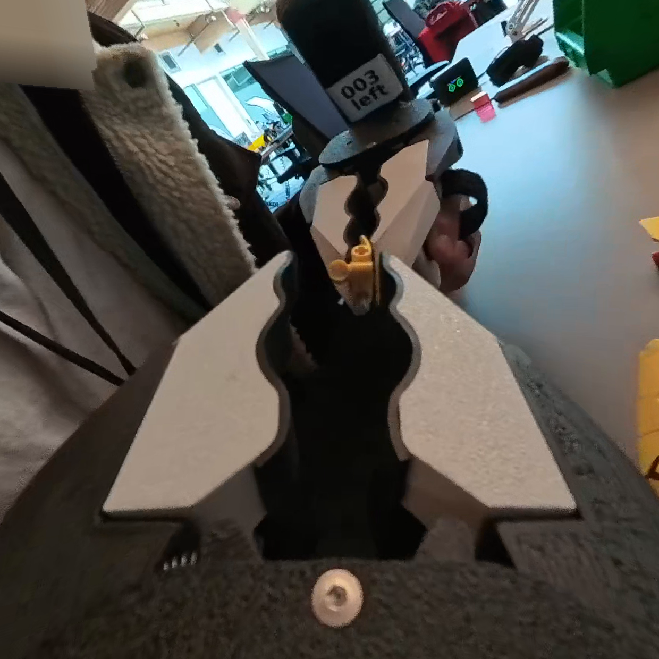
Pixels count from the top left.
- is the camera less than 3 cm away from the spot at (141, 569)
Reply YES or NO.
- NO.
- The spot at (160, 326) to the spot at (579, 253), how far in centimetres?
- ~29.0 cm.
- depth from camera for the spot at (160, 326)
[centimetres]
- ~30.6 cm.
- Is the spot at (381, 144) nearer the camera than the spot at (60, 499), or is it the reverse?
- The spot at (60, 499).
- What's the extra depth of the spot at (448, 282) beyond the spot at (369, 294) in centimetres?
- ~10.7 cm.
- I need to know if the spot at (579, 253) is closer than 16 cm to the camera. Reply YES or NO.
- NO.
